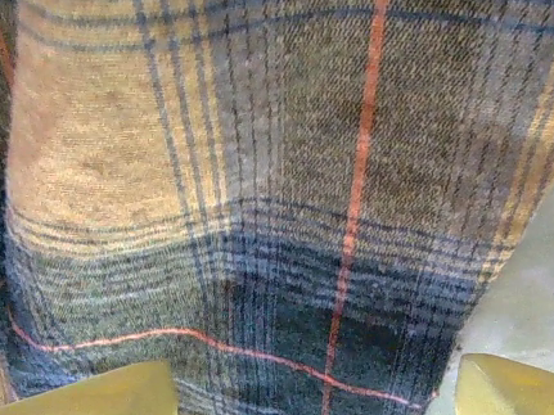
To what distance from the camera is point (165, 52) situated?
77mm

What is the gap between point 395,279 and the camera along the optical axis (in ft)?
0.333

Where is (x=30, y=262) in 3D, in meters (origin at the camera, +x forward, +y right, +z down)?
(0.110, -0.053, 0.012)

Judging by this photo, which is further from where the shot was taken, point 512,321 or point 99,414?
point 512,321

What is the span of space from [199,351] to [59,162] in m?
0.066

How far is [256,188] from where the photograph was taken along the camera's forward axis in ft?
0.315

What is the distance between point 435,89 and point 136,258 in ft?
0.224

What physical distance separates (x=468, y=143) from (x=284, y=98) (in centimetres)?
3.2

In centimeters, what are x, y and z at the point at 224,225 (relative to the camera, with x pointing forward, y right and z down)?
(10.3, -1.1, 0.4)

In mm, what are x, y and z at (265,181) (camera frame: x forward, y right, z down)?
(95, -2, -5)

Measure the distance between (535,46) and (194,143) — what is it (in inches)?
2.23

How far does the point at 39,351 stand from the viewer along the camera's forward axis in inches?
5.34

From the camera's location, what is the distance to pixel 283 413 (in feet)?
0.455

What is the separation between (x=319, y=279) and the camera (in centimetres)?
10.7

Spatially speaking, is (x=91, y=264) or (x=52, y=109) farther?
(x=91, y=264)

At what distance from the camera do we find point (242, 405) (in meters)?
0.142

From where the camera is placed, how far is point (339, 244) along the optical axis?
0.100 metres

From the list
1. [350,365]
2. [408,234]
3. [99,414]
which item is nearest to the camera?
[99,414]

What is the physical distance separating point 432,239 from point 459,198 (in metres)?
0.010

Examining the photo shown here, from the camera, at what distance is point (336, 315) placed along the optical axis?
11.1cm

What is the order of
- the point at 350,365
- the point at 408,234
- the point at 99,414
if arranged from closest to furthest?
the point at 99,414, the point at 408,234, the point at 350,365

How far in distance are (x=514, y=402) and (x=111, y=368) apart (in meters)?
0.105

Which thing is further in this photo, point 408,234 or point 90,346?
point 90,346
